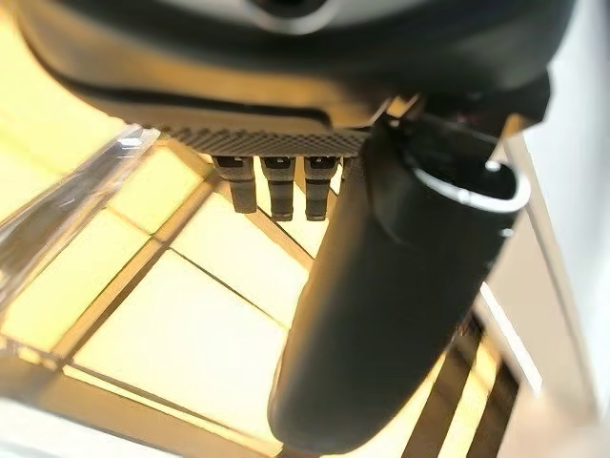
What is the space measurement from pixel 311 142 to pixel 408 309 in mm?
49

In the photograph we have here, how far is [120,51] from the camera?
0.049m

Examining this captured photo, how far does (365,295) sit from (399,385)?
33 millimetres

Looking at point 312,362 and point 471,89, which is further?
point 312,362

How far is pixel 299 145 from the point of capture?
0.237 feet

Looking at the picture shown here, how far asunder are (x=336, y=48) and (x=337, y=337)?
0.225 feet

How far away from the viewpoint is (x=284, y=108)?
5.9 centimetres

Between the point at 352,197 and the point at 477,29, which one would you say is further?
the point at 352,197

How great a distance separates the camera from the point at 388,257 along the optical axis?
0.070 m

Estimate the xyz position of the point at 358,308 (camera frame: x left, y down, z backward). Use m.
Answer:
(-0.011, 0.018, -0.077)

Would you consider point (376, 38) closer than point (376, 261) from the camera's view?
Yes

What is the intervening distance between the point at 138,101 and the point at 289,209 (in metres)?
0.103

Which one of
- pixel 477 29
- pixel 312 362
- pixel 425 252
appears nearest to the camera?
pixel 477 29

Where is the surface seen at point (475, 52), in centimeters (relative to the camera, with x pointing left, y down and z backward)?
(-2.5, -3.0, -4.7)

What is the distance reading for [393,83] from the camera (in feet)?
0.173

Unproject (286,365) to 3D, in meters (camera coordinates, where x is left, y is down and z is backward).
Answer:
(0.011, 0.044, -0.102)

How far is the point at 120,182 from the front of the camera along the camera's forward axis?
0.965 feet

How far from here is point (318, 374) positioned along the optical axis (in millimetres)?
91

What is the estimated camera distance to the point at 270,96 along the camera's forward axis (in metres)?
0.057

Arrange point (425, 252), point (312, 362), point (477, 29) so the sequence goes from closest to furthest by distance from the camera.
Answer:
point (477, 29), point (425, 252), point (312, 362)

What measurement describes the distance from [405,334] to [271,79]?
68 millimetres

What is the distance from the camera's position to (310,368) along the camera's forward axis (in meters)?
0.092
